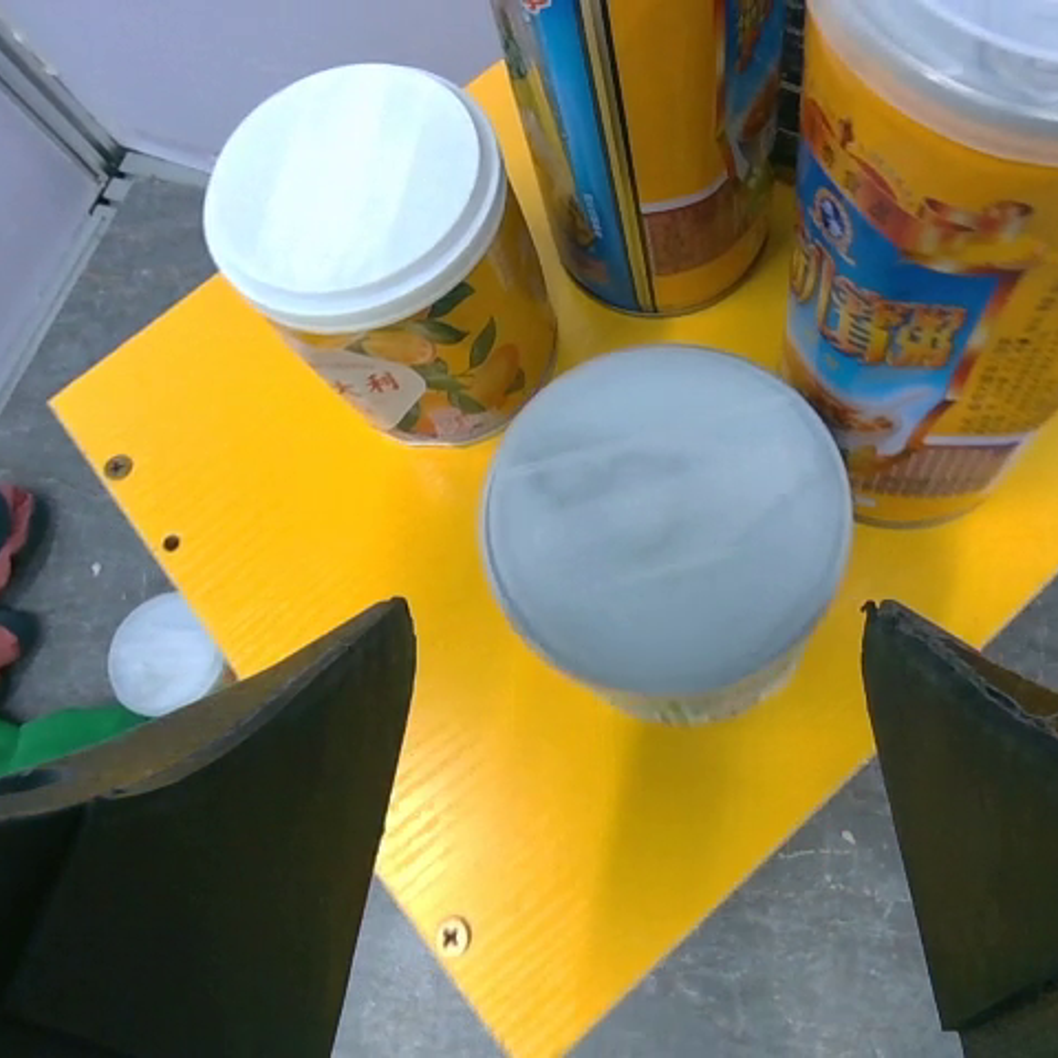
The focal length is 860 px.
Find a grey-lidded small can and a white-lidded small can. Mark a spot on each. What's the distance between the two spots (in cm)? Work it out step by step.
Grey-lidded small can: at (662, 525), depth: about 15.4 cm
White-lidded small can: at (360, 199), depth: about 17.9 cm
Gap in the image plane: about 9.3 cm
Depth gap = 17.9 - 15.4 = 2.5 cm
Straight-line distance = sqrt(gap in the image plane^2 + depth gap^2) = sqrt(9.3^2 + 2.5^2) = 9.6 cm
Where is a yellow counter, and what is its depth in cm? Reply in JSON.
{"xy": [307, 516], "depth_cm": 23.8}
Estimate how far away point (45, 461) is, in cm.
66.2
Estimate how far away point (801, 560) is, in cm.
15.0
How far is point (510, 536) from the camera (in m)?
0.16
